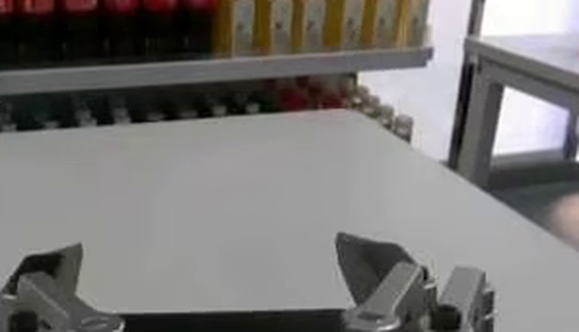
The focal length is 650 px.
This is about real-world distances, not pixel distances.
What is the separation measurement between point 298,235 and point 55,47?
74.7cm

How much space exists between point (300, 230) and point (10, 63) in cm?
75.5

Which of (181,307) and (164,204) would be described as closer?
(181,307)

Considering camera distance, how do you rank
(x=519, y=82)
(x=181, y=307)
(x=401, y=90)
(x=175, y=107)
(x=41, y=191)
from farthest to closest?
(x=401, y=90) > (x=175, y=107) > (x=519, y=82) > (x=41, y=191) > (x=181, y=307)

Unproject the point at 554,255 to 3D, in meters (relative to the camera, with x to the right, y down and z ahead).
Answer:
(0.181, 0.061, 0.482)

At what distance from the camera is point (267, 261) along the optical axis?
1.456 ft

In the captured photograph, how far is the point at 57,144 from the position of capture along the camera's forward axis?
0.592m

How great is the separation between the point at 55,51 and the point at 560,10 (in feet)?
6.057

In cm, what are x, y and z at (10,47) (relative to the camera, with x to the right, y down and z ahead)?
(-47.0, -19.9, 102.3)

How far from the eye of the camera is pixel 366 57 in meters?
1.257

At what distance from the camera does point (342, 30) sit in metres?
1.239

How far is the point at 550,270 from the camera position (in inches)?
18.33

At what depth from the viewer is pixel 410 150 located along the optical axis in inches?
25.66

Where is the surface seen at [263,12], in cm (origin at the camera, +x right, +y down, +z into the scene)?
(-5.0, -28.2, 117.3)

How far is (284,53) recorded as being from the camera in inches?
48.03

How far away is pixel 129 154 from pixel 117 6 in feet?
1.830

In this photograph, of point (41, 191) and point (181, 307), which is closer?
point (181, 307)

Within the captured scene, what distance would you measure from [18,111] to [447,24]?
1.262m

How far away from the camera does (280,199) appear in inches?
20.98

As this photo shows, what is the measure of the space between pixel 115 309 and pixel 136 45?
2.639ft

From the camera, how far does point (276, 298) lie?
407 mm

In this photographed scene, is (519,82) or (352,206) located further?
(519,82)

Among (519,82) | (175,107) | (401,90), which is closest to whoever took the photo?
(519,82)
